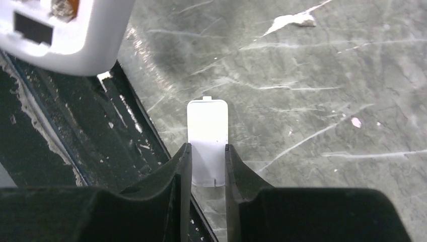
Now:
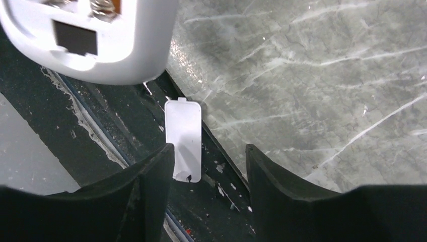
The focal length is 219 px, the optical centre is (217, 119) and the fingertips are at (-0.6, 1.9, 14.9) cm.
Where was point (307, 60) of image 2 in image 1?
[249, 82]
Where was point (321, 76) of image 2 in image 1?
[258, 98]
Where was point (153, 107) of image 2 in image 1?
[106, 103]
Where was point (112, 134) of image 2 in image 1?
[58, 124]
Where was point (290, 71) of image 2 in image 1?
[234, 89]
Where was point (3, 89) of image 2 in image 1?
out of view
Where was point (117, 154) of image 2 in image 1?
[59, 145]
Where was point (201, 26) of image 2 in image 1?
[162, 37]
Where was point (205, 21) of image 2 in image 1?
[166, 34]
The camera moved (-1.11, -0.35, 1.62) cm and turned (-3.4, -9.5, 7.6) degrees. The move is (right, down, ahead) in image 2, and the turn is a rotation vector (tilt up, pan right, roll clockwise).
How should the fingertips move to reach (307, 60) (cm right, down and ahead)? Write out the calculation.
Match in image 1: (249, 82)
Lens distortion: small
Without the rotation = (249, 82) rotated by (3.4, 9.5, -7.6) degrees = (281, 60)
Parallax in x = 281 - 307 = -26 px
Pixels from centre = 281 - 217 = 64 px
Depth = (focal length · move right - pixels from centre · move ahead) / parallax = (219 · (-1.11) - 64 · 1.62) / (-26) = (-243.09 - 103.68) / (-26) = -346.77 / (-26) = 13.3 cm
Right of the camera = (x - centre x) · depth / focal length = (307 - 217) · 13.3 / 219 = 5.5 cm
Down from the camera = (y - centre y) · depth / focal length = (60 - 119) · 13.3 / 219 = -3.6 cm
From the fingertips = (right, down, depth) - fingertips = (5.5, -3.6, 13.3) - (-0.6, 1.9, 14.9) = (6.1, -5.5, -1.6) cm
Would the fingertips close on that exact spot? no
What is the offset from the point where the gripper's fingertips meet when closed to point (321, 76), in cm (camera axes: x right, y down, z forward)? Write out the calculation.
Match in image 1: (258, 98)
Lens distortion: small
Without the rotation = (258, 98) rotated by (3.4, 9.5, -7.6) degrees = (293, 75)
Parallax in x = 293 - 321 = -28 px
Pixels from centre = 293 - 217 = 76 px
Depth = (focal length · move right - pixels from centre · move ahead) / parallax = (219 · (-1.11) - 76 · 1.62) / (-28) = (-243.09 - 123.12) / (-28) = -366.21 / (-28) = 13.1 cm
Right of the camera = (x - centre x) · depth / focal length = (321 - 217) · 13.1 / 219 = 6.2 cm
Down from the camera = (y - centre y) · depth / focal length = (76 - 119) · 13.1 / 219 = -2.6 cm
From the fingertips = (right, down, depth) - fingertips = (6.2, -2.6, 13.1) - (-0.6, 1.9, 14.9) = (6.8, -4.5, -1.8) cm
Would the fingertips close on that exact spot? no
